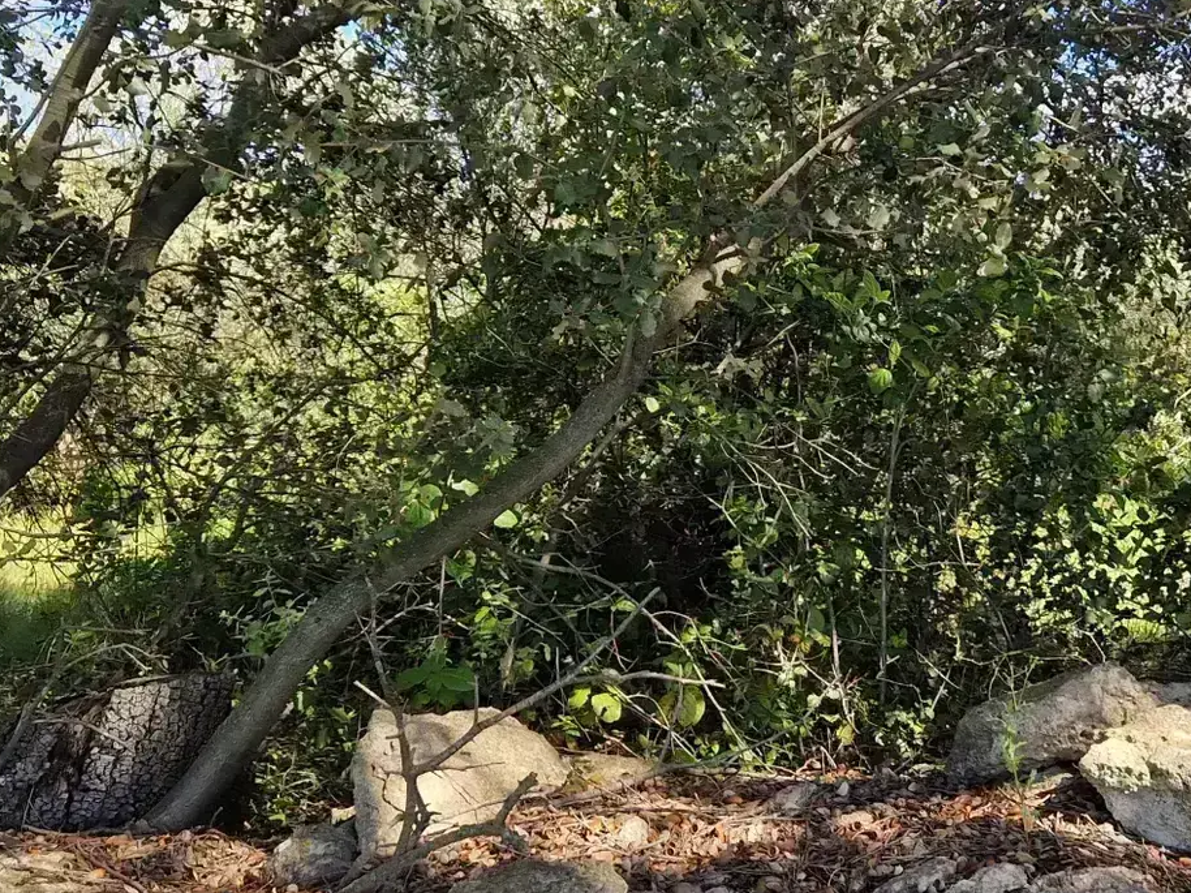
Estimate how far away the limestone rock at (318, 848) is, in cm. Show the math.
Opposite edges: (266, 865), (358, 846)
True size ≈ 20.4 cm
Size in the image = √((358 - 266)² + (865 - 846)²) = 94 px
Focal length ≈ 1440 px
Distance from the camera = focal length · true size / size in the image = 1440 · 20.4 / 94 = 312.5 cm
